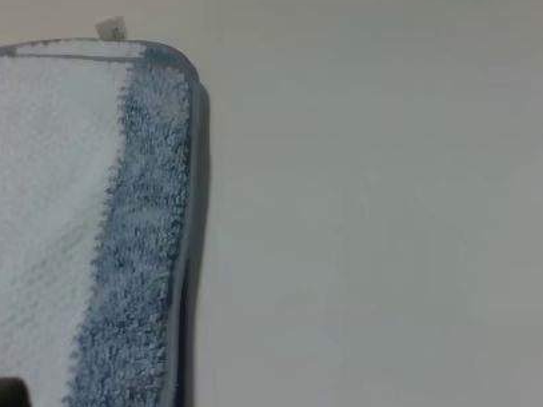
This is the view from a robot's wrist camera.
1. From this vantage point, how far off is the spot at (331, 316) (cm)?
approximately 44.0 centimetres
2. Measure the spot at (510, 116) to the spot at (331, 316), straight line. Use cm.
approximately 20.3 centimetres
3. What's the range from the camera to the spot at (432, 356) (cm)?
approximately 42.1 centimetres
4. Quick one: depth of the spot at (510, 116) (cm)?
approximately 54.2 centimetres
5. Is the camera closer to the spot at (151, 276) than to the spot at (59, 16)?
yes
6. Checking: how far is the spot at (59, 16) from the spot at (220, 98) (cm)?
approximately 15.7 centimetres
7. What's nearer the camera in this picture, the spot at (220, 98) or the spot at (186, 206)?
the spot at (186, 206)
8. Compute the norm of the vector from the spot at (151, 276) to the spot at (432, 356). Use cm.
approximately 15.5 centimetres
